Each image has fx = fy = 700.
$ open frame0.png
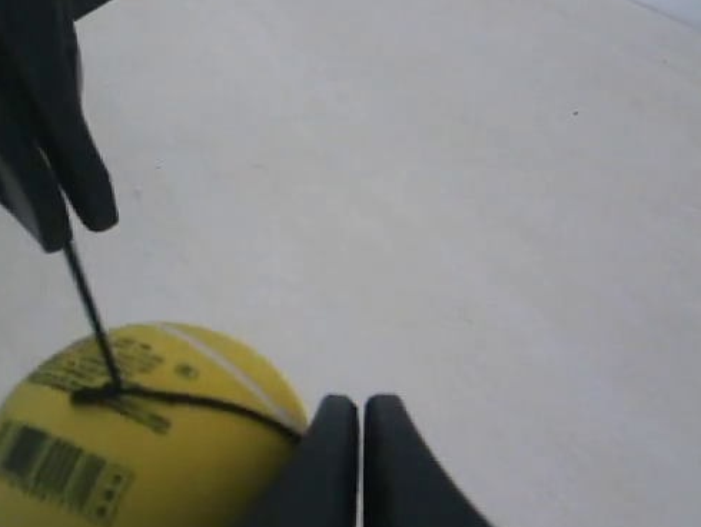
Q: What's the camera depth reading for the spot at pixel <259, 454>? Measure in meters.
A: It's about 0.100 m away.
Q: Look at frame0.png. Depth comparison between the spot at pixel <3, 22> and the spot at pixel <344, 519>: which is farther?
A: The spot at pixel <3, 22> lies farther out.
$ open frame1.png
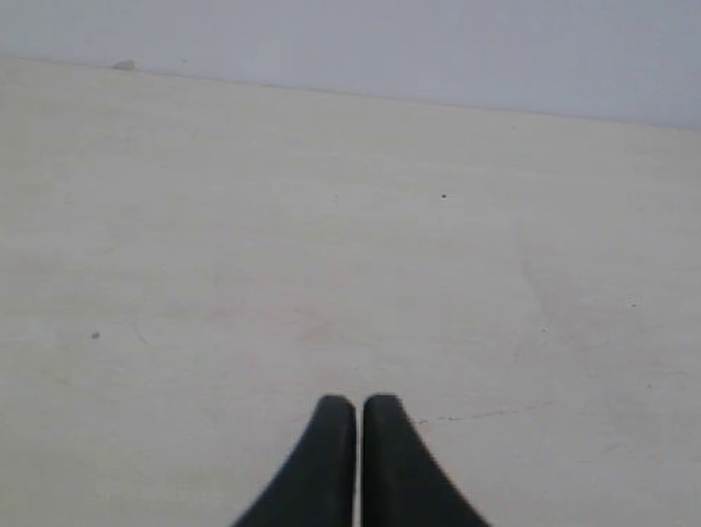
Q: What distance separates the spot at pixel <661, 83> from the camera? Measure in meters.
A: Around 0.655 m.
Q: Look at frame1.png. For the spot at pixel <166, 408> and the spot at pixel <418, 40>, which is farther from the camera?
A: The spot at pixel <418, 40>, by depth.
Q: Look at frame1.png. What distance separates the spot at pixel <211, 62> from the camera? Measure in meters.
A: Roughly 0.671 m from the viewpoint.
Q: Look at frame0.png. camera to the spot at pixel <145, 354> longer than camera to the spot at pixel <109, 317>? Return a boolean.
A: False
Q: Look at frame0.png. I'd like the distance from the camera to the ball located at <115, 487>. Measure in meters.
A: The ball located at <115, 487> sits about 0.094 m away.
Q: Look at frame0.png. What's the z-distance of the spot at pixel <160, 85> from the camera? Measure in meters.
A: Looks like 0.474 m.
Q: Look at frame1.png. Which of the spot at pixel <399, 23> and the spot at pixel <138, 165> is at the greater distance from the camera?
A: The spot at pixel <399, 23>, by depth.
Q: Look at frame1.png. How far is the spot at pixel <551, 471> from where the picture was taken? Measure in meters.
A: That's 0.334 m.
